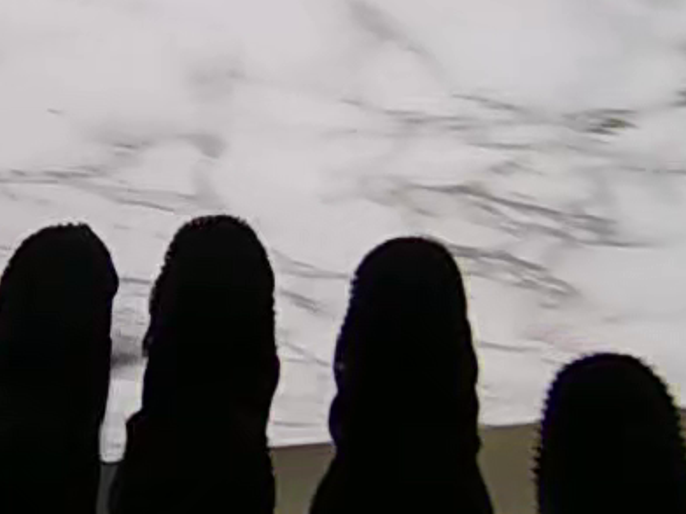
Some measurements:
measured depth of the spot at (168,32) = 0.211 metres
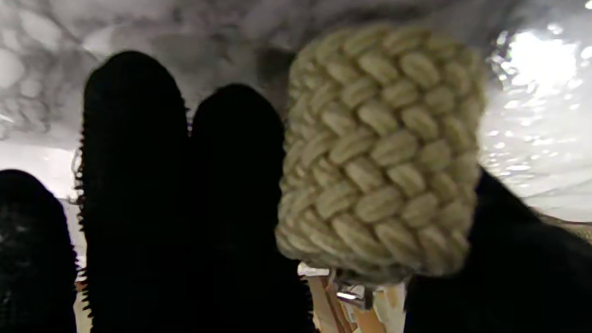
measured depth of the spot at (12,35) = 0.071 metres
